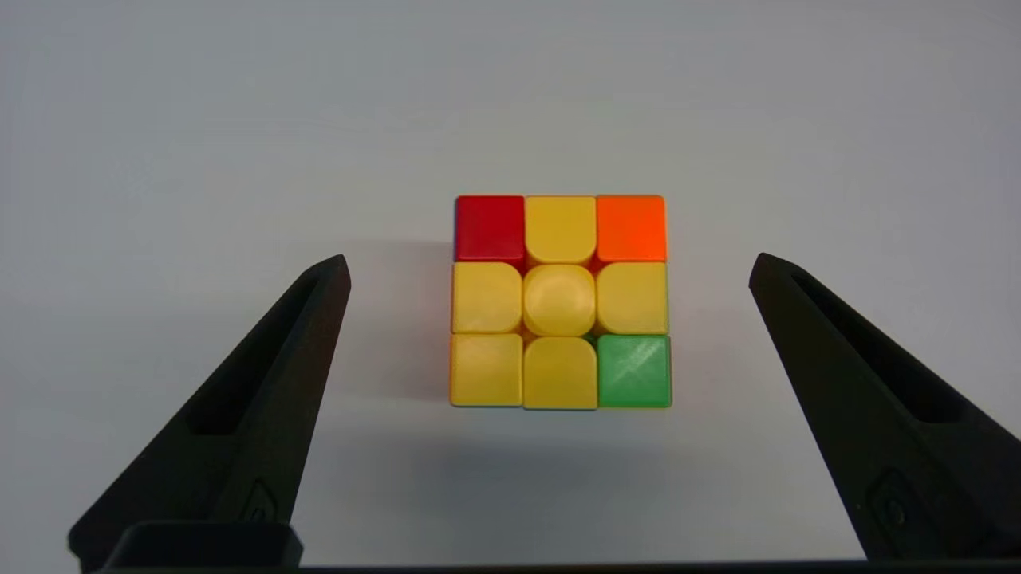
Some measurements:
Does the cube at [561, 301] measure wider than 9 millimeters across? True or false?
true
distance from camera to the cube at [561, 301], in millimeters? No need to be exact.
about 138 millimeters
